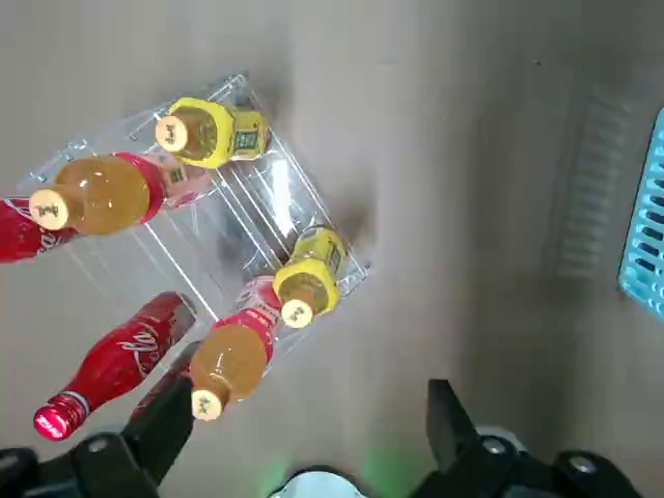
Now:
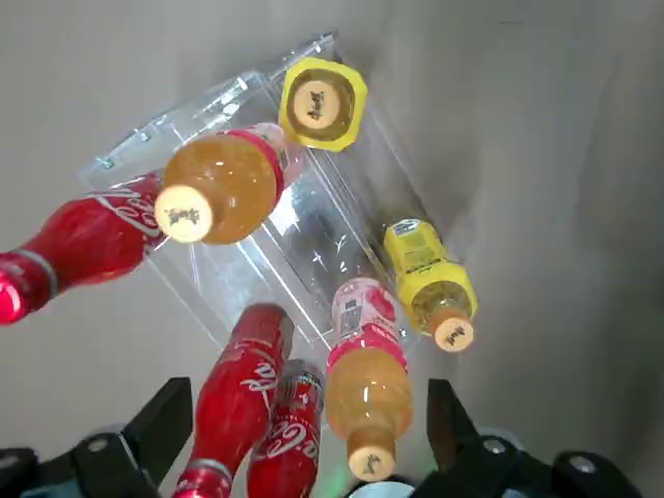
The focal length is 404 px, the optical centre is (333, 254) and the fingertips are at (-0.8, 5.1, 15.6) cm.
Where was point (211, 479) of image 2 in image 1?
[70, 405]
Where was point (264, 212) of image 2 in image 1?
[135, 213]
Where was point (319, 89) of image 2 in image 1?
[171, 122]
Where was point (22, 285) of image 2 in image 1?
out of view
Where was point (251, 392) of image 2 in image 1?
[124, 350]
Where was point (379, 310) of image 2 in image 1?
[265, 300]
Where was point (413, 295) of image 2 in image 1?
[279, 284]
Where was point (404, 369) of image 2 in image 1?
[264, 344]
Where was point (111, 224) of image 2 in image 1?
[14, 220]
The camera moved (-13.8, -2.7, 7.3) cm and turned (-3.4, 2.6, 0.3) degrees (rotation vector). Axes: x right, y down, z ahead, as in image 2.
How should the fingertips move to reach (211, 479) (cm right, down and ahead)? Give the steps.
Same point in image 1: (70, 405)
Lens distortion: small
Corrected for the turn = (70, 405) rotated by (3.4, -2.6, -0.3) degrees = (50, 384)
Disparity in x = 50 - 211 = -161 px
Pixels from centre = 50 - 333 = -283 px
Depth = (focal length × move right - pixels from centre × move ahead) / disparity = (404 × (-13.8) - (-283) × 7.3) / (-161) = (-5575.2 - (-2065.9)) / (-161) = -3509.3 / (-161) = 21.8 cm
Right of the camera ≈ -6.7 cm
Down from the camera ≈ 12.3 cm
Offset = (right, down, depth) - fingertips = (-6.7, 12.3, 21.8) - (-0.8, 5.1, 15.6) = (-5.9, 7.2, 6.2) cm
Between the fingers? no
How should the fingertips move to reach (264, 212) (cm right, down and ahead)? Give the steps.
Same point in image 1: (135, 213)
Lens distortion: small
Corrected for the turn = (135, 213) rotated by (3.4, -2.6, -0.3) degrees = (110, 188)
Disparity in x = 110 - 264 = -154 px
Pixels from centre = 110 - 333 = -223 px
Depth = (focal length × move right - pixels from centre × move ahead) / disparity = (404 × (-13.8) - (-223) × 7.3) / (-154) = (-5575.2 - (-1627.9)) / (-154) = -3947.3 / (-154) = 25.6 cm
Right of the camera = (x - centre x) × depth / focal length = (264 - 333) × 25.6 / 404 = -4.4 cm
Down from the camera = (y - centre y) × depth / focal length = (212 - 254) × 25.6 / 404 = -2.7 cm
Offset = (right, down, depth) - fingertips = (-4.4, -2.7, 25.6) - (-0.8, 5.1, 15.6) = (-3.6, -7.8, 10.0) cm
Between the fingers? no
